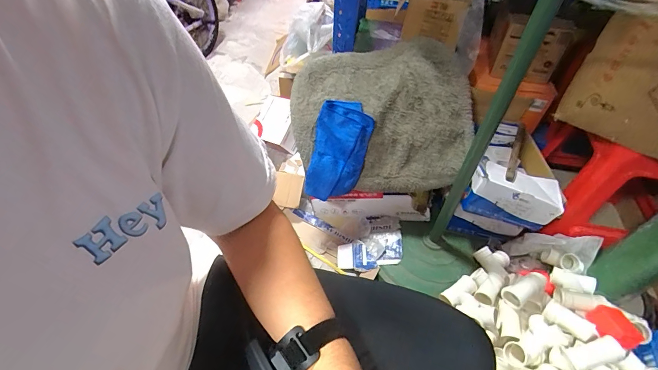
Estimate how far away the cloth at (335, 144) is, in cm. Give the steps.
Endpoints: (351, 101), (324, 201)
Real size ≈ 30.4 cm
Size in the image = √((351 − 324)² + (201 − 101)²) = 104 px
Focal length ≈ 330 px
Depth = focal length × real size / size in the image = 330 × 30.4 / 104 = 96.5 cm
